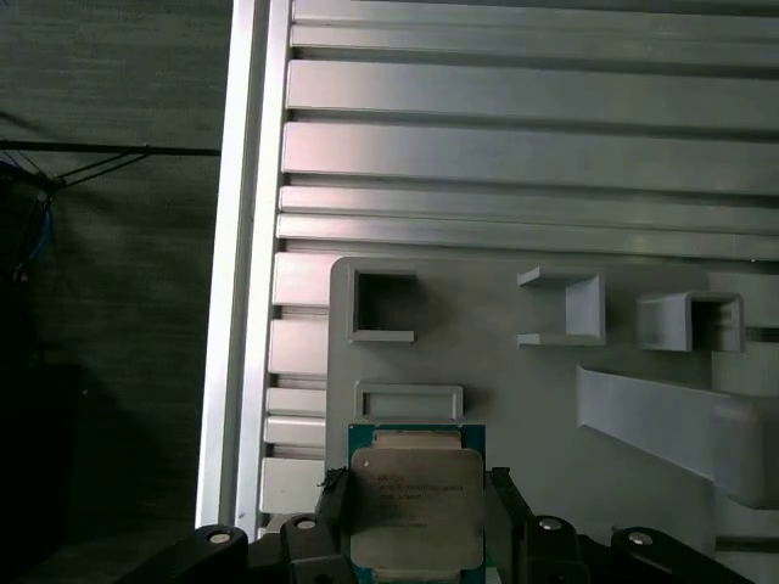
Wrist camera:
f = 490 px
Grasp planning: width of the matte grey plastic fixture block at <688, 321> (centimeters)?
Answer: 3 cm
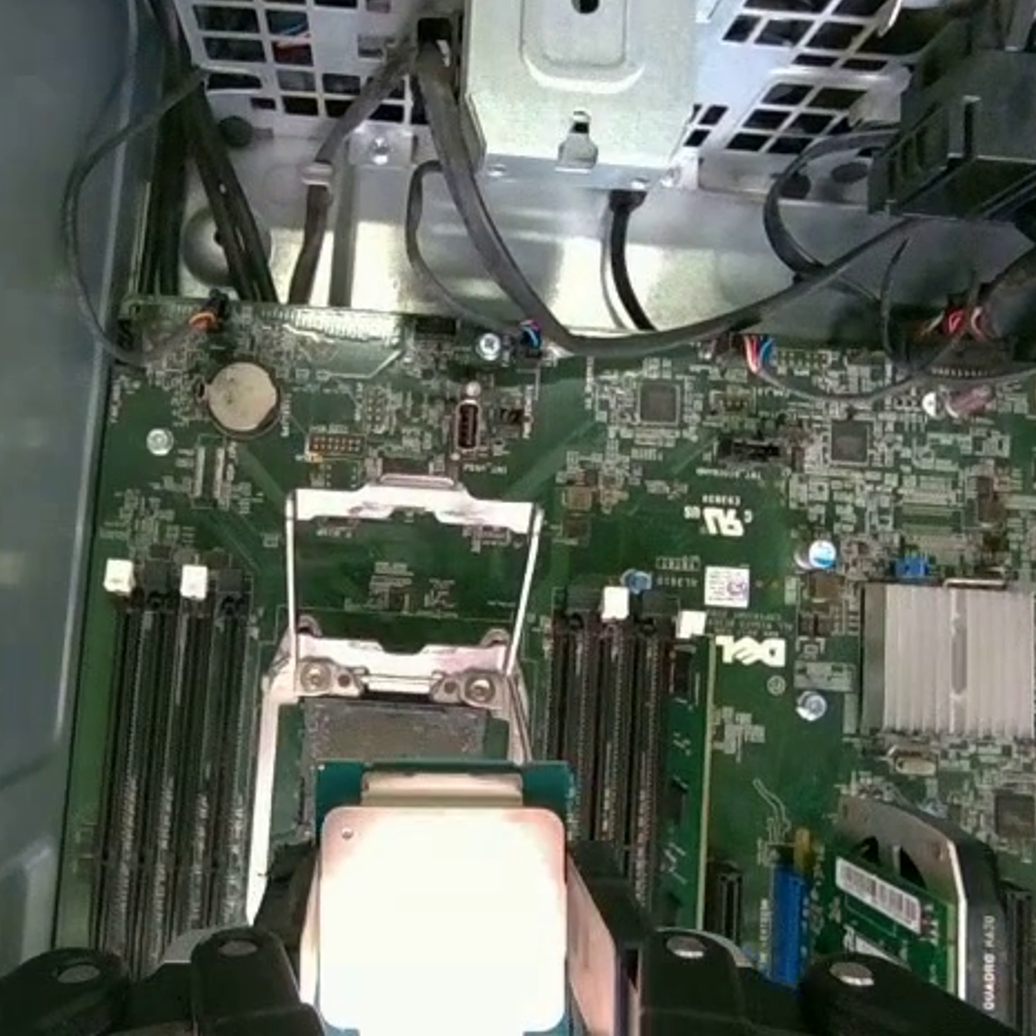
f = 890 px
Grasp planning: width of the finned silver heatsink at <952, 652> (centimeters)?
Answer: 5 cm
